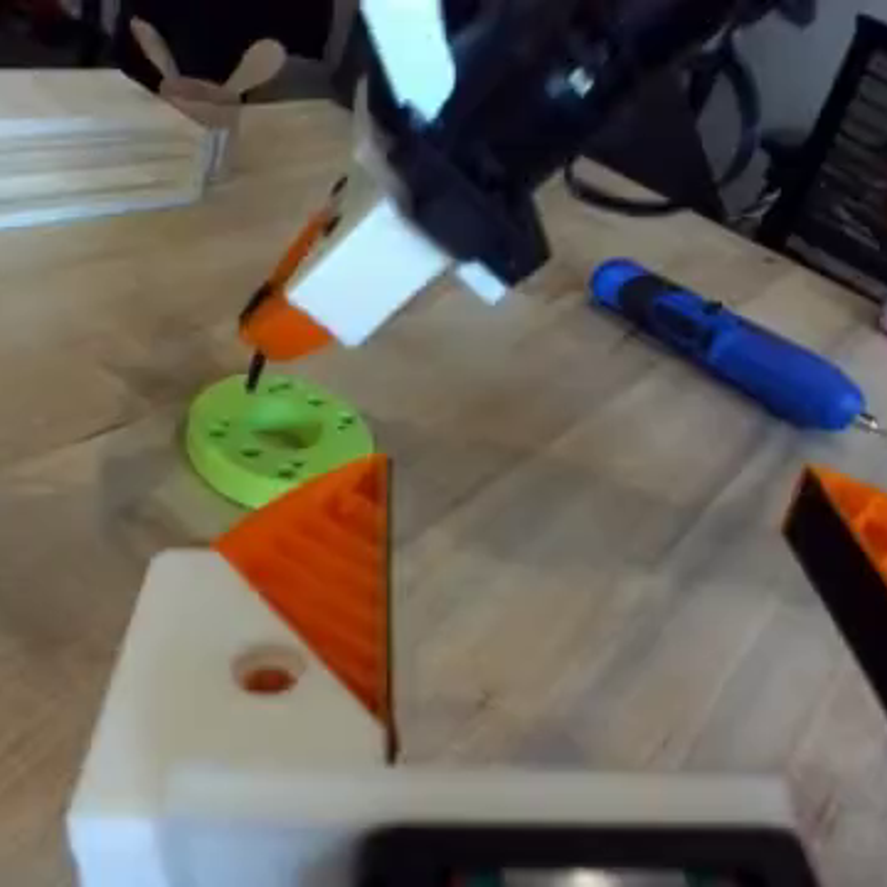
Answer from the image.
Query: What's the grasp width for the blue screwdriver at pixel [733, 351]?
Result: Measured across, the blue screwdriver at pixel [733, 351] comes to 4.6 cm.
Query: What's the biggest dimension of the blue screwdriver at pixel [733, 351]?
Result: The longest measurement of the blue screwdriver at pixel [733, 351] is around 23.3 cm.
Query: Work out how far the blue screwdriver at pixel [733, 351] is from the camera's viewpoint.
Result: The range from the camera to the blue screwdriver at pixel [733, 351] is 62.5 cm.
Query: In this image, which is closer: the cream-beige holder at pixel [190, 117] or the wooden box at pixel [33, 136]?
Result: From the camera's viewpoint, the closer of the cream-beige holder at pixel [190, 117] and the wooden box at pixel [33, 136] is the wooden box.
